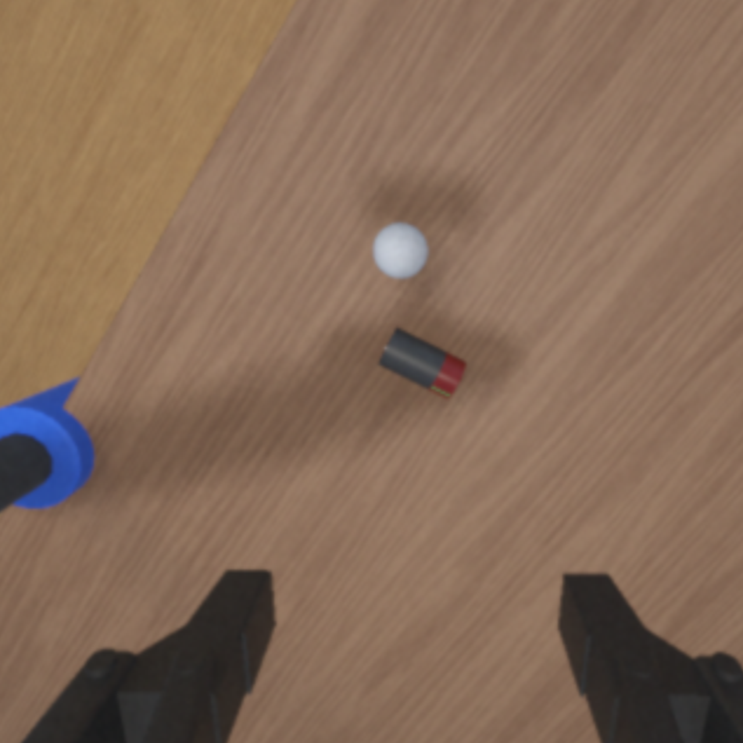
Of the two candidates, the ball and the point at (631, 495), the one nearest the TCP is the ball.
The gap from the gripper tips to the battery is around 26.0 cm.
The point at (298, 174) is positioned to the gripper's left.
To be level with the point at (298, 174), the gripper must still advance 29.8 cm.
